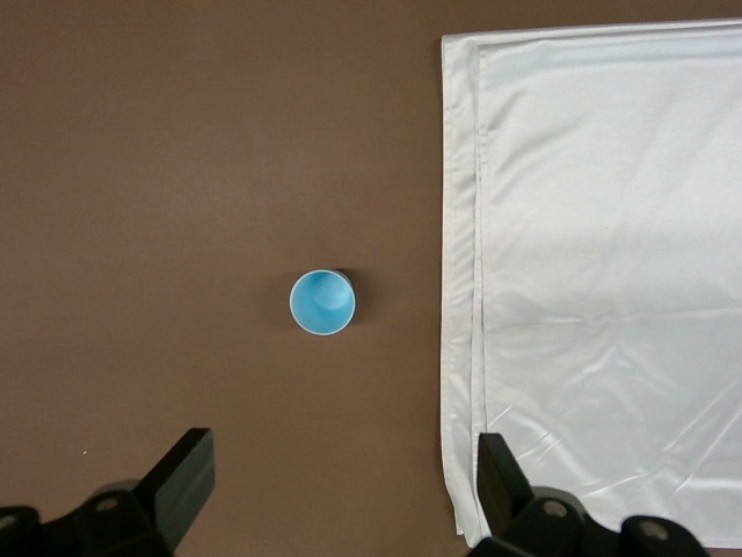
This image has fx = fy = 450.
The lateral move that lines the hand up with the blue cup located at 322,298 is 0.06m left.
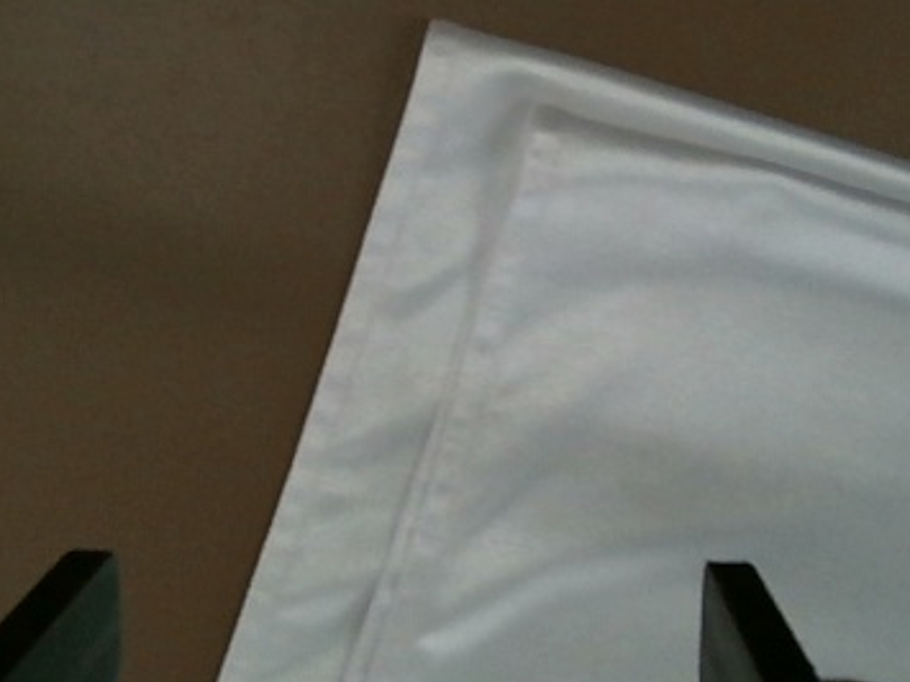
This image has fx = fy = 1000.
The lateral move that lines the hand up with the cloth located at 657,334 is 0.07m right.
